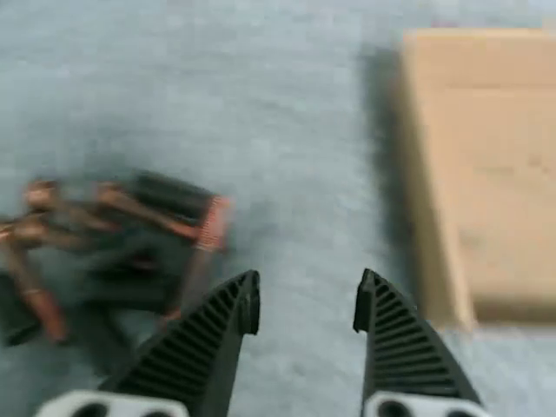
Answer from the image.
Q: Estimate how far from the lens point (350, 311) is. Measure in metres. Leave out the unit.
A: 0.195
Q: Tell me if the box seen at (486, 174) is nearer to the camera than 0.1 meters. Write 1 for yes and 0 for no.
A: 0
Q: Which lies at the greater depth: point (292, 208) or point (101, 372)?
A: point (292, 208)
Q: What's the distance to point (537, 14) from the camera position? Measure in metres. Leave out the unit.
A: 0.270
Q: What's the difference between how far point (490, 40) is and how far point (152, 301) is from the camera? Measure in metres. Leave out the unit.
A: 0.035
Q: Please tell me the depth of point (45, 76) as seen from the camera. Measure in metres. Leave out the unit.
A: 0.239
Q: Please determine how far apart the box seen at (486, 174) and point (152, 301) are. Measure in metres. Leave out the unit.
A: 0.189
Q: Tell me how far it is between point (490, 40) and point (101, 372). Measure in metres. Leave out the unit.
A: 0.261
